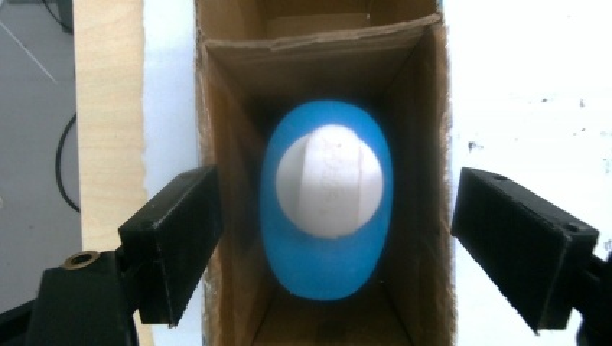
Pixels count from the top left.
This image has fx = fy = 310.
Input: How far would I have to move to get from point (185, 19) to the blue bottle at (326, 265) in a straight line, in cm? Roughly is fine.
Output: Somewhere around 29 cm.
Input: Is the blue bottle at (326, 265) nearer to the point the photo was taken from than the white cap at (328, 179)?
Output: No.
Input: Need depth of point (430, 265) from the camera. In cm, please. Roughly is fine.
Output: Roughly 13 cm.
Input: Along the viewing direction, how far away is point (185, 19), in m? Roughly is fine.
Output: The camera is 0.31 m from point (185, 19).
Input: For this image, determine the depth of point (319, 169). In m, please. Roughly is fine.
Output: Looks like 0.09 m.
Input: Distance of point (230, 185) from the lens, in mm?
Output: Looks like 152 mm.
